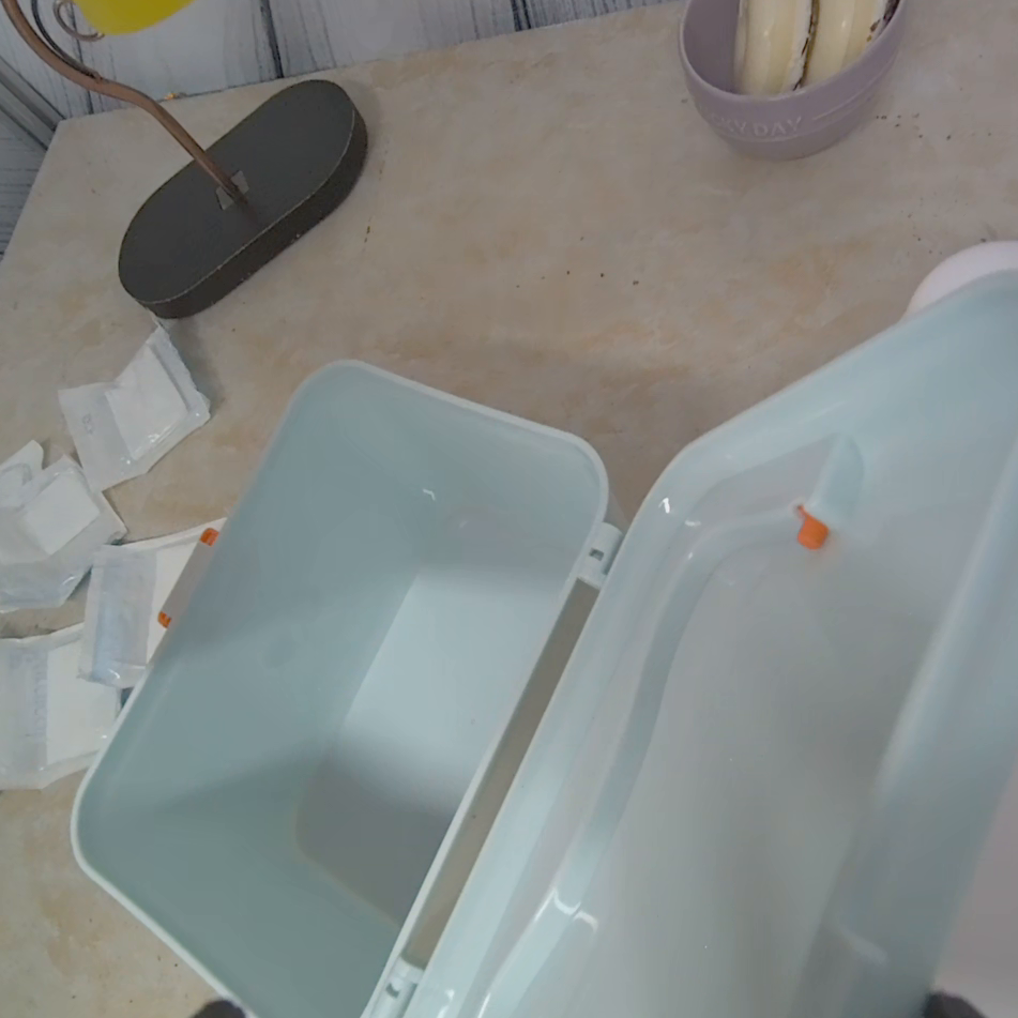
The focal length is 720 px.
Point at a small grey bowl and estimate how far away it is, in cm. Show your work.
Location: (788, 124)
Edge pixels: (679, 40), (900, 40)
Span in pixels = 900 - 679 = 221 px
Actual span: about 11.1 cm
Depth = focal length * actual span / span in pixels = 720 * 11.1 / 221 = 36.2 cm
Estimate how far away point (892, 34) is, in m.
0.339
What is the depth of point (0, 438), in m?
0.574
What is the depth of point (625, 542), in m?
0.235
